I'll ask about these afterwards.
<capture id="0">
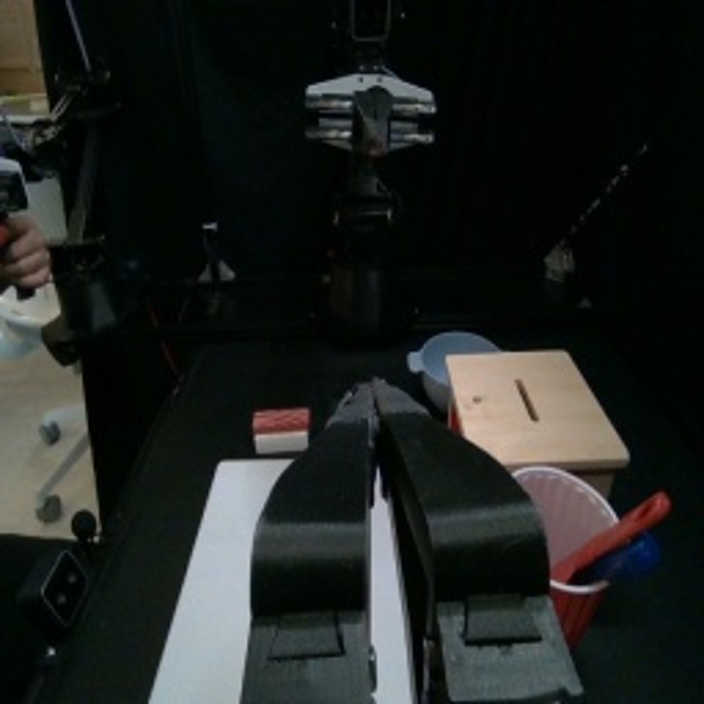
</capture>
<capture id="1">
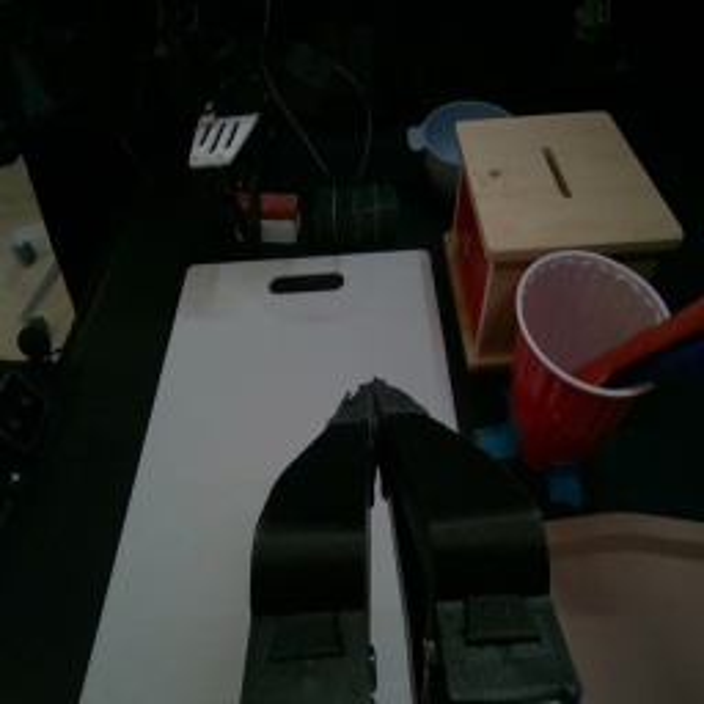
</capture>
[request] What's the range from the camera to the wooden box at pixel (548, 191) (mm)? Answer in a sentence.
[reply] That's 355 millimetres.
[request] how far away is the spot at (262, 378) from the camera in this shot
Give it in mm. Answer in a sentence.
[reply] Its depth is about 418 millimetres.
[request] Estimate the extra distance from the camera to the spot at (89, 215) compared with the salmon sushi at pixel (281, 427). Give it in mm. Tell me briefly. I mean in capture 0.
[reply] 212 millimetres, approximately.
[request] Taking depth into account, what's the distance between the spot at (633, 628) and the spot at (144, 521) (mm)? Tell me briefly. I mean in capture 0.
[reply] ~539 millimetres
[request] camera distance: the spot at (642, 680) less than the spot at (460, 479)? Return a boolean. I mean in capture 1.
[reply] False
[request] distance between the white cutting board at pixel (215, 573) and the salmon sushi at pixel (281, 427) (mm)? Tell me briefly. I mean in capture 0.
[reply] Looks like 169 millimetres.
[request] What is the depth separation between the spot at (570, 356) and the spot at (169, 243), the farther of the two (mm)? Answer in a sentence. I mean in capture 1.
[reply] The spot at (169, 243) is 202 millimetres farther back.
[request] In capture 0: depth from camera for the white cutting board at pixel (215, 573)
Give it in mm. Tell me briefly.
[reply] 470 millimetres.
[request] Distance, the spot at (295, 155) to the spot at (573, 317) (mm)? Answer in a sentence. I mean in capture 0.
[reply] It comes to 609 millimetres.
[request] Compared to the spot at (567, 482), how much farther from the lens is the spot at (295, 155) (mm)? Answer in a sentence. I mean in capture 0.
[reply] The gap is 526 millimetres.
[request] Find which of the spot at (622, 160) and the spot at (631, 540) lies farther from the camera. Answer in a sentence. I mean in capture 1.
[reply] It's the spot at (622, 160).
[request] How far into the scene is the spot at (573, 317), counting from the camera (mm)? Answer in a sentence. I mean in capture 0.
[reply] The depth is 820 millimetres.
